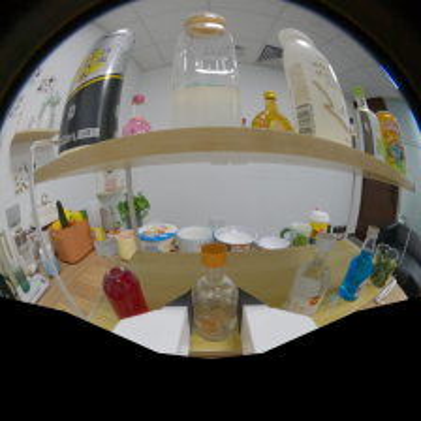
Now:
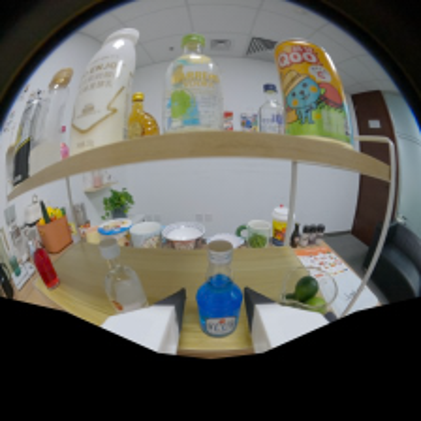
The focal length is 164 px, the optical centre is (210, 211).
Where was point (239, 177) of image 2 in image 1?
[252, 183]
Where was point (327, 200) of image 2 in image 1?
[333, 204]
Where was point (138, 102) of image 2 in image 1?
[273, 101]
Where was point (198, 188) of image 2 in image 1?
[211, 194]
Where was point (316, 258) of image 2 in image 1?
hidden
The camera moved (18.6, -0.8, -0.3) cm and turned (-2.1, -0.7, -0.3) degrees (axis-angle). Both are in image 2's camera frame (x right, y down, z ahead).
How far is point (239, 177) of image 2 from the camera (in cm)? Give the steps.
Same point in image 1: (252, 183)
Lens distortion: small
Corrected for the turn = (252, 183) rotated by (2.1, 0.7, 0.3) degrees = (255, 177)
Disparity in x = 255 - 239 = 16 px
Pixels from centre = 255 - 210 = 45 px
Depth = (focal length * move right - pixels from centre * move ahead) / disparity = (164 * 18.6 - 45 * (-0.3)) / 16 = (3050.4 - (-13.5)) / 16 = 3063.9 / 16 = 191.5 cm
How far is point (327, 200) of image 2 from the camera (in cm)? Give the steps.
Same point in image 1: (333, 204)
Lens distortion: too large to triangulate
Depth by eye: about 195.3 cm
